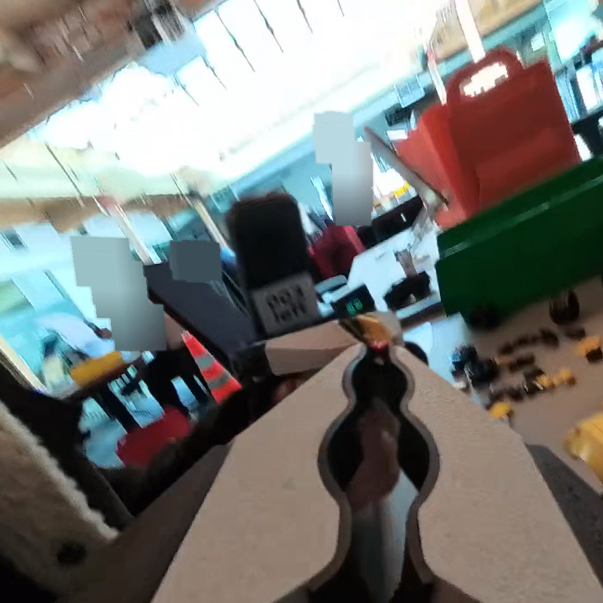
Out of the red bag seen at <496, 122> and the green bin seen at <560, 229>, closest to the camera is the green bin.
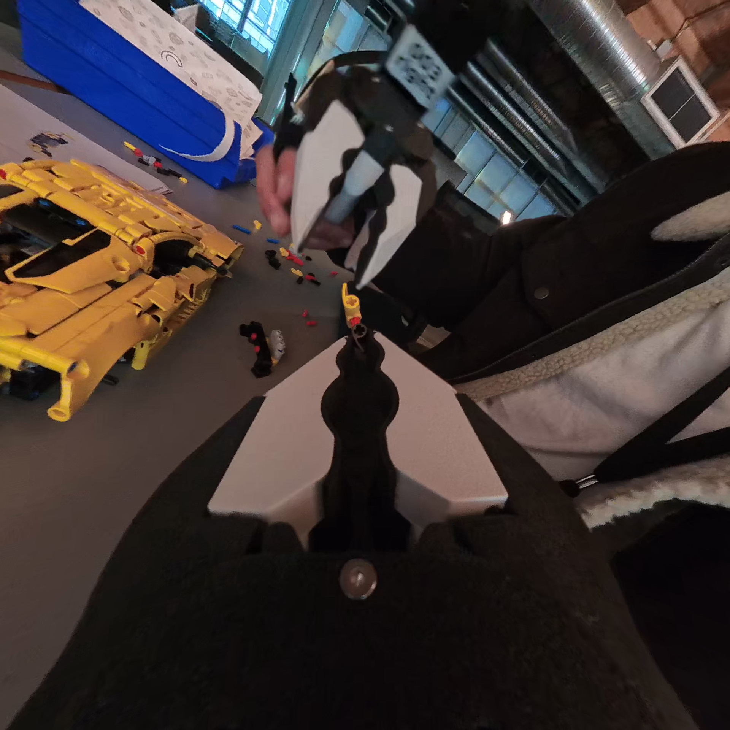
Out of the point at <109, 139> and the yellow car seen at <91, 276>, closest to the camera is the yellow car seen at <91, 276>.
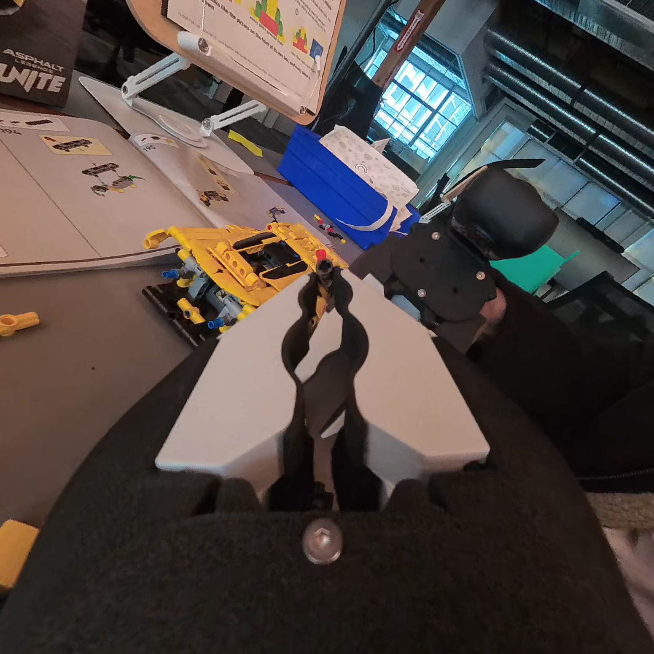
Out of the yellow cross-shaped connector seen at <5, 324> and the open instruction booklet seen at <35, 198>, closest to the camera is the yellow cross-shaped connector.
